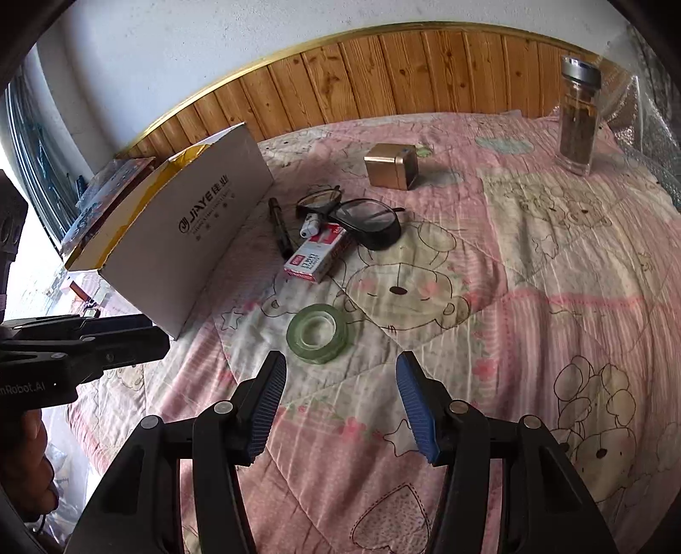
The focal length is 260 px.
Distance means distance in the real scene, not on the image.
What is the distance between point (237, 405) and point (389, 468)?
10.7 cm

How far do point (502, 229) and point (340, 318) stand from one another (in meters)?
0.18

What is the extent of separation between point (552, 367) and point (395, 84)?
60.6cm

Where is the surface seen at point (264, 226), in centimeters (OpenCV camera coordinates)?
(-9.9, -8.1, 32.8)

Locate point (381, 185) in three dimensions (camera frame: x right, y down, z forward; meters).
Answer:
(0.052, -0.131, 0.311)

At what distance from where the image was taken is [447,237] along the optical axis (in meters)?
0.23

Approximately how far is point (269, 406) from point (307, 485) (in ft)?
0.30

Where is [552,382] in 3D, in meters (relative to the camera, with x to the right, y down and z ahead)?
(0.145, 0.063, 0.126)

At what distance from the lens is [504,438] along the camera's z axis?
0.06m

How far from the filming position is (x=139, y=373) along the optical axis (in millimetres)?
231

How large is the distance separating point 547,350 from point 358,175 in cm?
31.7

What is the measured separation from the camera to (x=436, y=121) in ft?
1.42

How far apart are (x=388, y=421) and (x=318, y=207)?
244 millimetres

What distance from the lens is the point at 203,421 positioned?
67 mm

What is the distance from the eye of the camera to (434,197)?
0.28 metres

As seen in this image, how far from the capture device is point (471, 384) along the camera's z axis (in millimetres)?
148

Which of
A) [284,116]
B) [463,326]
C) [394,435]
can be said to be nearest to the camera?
[394,435]

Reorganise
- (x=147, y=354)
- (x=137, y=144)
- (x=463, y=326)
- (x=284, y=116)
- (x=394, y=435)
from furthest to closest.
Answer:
(x=137, y=144)
(x=284, y=116)
(x=463, y=326)
(x=394, y=435)
(x=147, y=354)

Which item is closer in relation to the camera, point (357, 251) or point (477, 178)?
point (357, 251)

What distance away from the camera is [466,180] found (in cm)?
28.1

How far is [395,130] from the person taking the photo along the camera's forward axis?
0.43 meters

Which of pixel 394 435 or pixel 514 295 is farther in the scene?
pixel 514 295

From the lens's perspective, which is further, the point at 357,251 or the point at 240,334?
the point at 357,251
